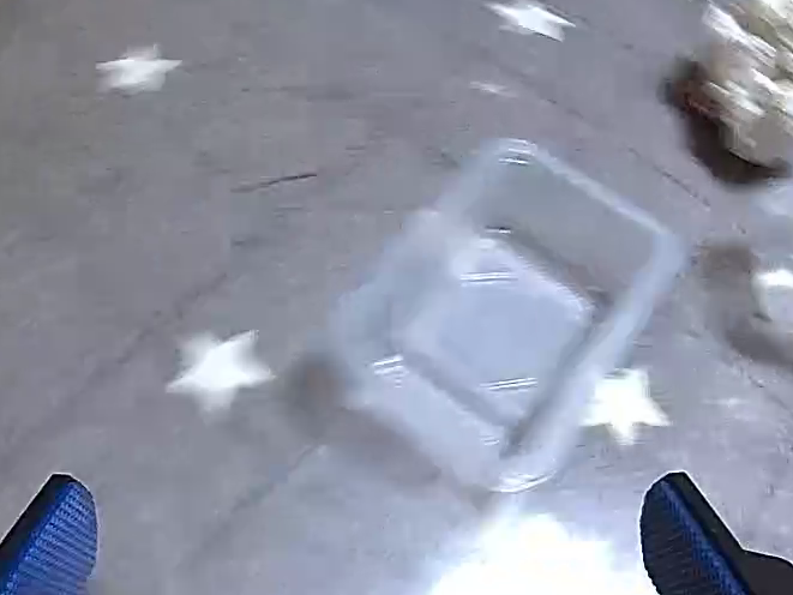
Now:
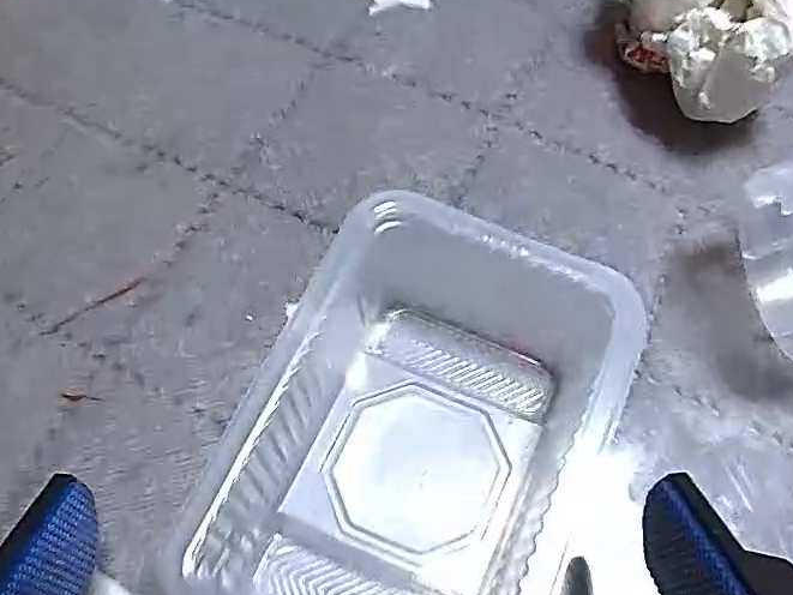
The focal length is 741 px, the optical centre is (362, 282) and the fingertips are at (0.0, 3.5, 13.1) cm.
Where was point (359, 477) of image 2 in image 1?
[453, 331]
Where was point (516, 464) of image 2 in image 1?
[564, 348]
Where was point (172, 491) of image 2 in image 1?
[319, 314]
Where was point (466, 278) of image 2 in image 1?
[562, 214]
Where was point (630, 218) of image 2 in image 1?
[677, 214]
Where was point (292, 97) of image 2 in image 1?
[441, 77]
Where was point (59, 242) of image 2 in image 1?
[246, 135]
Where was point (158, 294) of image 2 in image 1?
[323, 186]
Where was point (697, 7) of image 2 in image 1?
[754, 73]
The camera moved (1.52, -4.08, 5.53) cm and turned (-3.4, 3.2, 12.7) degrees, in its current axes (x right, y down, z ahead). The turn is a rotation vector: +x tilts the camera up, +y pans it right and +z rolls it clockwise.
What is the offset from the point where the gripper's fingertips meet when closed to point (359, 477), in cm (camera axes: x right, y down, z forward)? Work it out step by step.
In image 1: (453, 331)
Lens distortion: small
Corrected for the turn = (453, 331) rotated by (3.4, -3.2, -12.7) degrees = (415, 271)
Disparity in y = 271 - 477 = -206 px
Pixels from centre = 271 - 282 = -11 px
Depth = (focal length * move down - pixels from centre * move ahead) / disparity = (741 * (-4.08) - (-11) * 5.53) / (-206) = (-3023.28 - (-60.83)) / (-206) = -2962.45 / (-206) = 14.4 cm
Right of the camera = (x - centre x) * depth / focal length = (359 - 362) * 14.4 / 741 = -0.1 cm
Down from the camera = (y - centre y) * depth / focal length = (477 - 282) * 14.4 / 741 = 3.8 cm
From the fingertips = (right, down, depth) - fingertips = (-0.1, 3.8, 14.4) - (0.0, 3.5, 13.1) = (-0.1, 0.3, 1.3) cm
Between the fingers? maybe
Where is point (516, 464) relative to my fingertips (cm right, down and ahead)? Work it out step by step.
In image 1: (564, 348)
Lens distortion: small
Corrected for the turn = (564, 348) rotated by (3.4, -3.2, -12.7) degrees = (525, 263)
Disparity in y = 263 - 464 = -201 px
Pixels from centre = 263 - 282 = -19 px
Depth = (focal length * move down - pixels from centre * move ahead) / disparity = (741 * (-4.08) - (-19) * 5.53) / (-201) = (-3023.28 - (-105.07)) / (-201) = -2918.21 / (-201) = 14.5 cm
Right of the camera ~ 3.1 cm
Down from the camera ~ 3.7 cm
From the fingertips = (right, down, depth) - fingertips = (3.1, 3.7, 14.5) - (0.0, 3.5, 13.1) = (3.1, 0.2, 1.4) cm
Between the fingers? maybe
